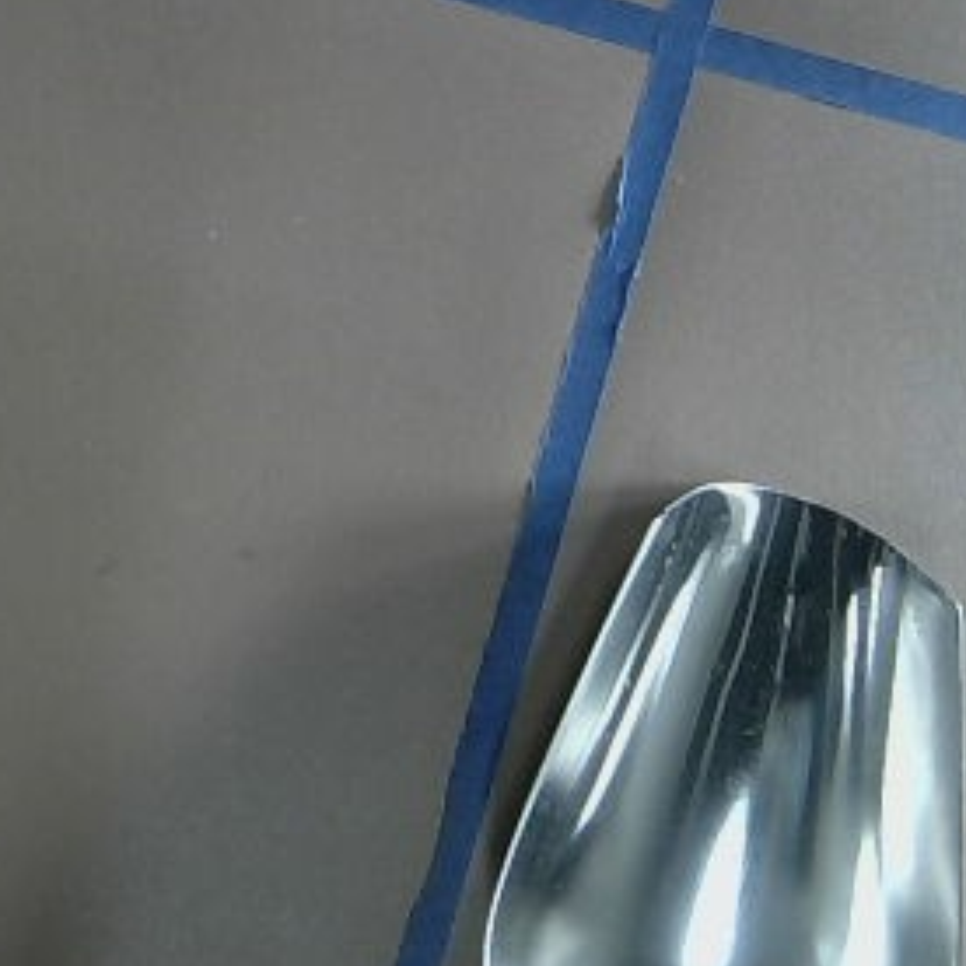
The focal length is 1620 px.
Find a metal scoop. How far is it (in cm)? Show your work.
Position in the image: (719, 957)
Edges: (519, 826), (960, 826)
Size in pixels = 960 − 519 = 441 px
True size ≈ 9.7 cm
Depth = focal length × true size / size in pixels = 1620 × 9.7 / 441 = 35.6 cm
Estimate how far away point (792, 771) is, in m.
0.349
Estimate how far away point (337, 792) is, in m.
0.366
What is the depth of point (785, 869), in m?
0.348
